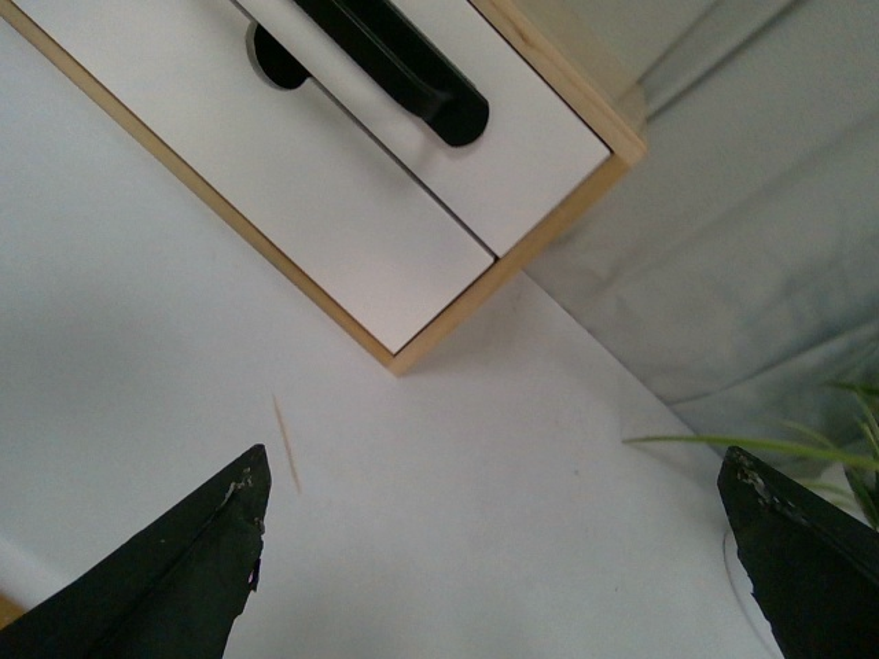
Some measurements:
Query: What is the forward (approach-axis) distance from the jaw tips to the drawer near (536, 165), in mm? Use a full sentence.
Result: The remaining forward travel before the fingers are even with the drawer near (536, 165) is 201 millimeters.
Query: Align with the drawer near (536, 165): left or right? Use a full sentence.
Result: Compared with the jaws, the drawer near (536, 165) is off to the right.
